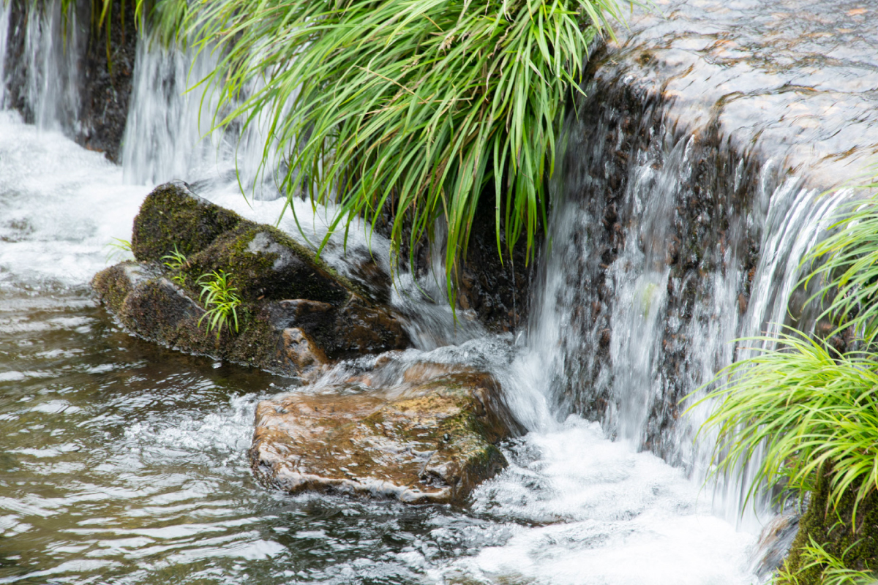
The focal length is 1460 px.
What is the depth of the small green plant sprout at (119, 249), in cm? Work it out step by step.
Edges: (104, 245), (131, 245)
Physical size ≈ 21.4 cm
Size in pixels = 131 - 104 = 27 px
Distance from the camera = focal length * physical size / size in pixels = 1460 * 21.4 / 27 = 1157.2 cm
